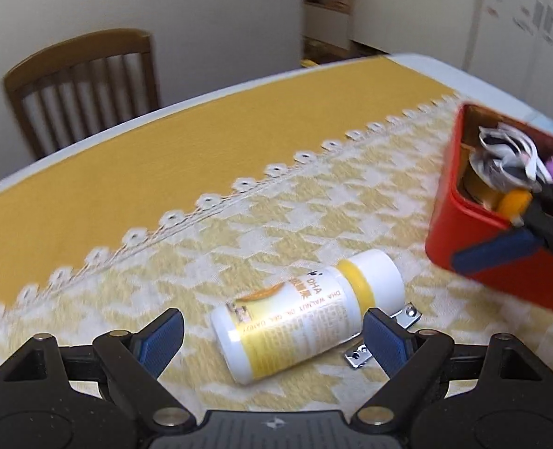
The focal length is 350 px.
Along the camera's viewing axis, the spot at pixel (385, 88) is 45 centimetres out.
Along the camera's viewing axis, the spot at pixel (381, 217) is 28 centimetres out.
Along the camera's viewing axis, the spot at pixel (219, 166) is 32 centimetres out.
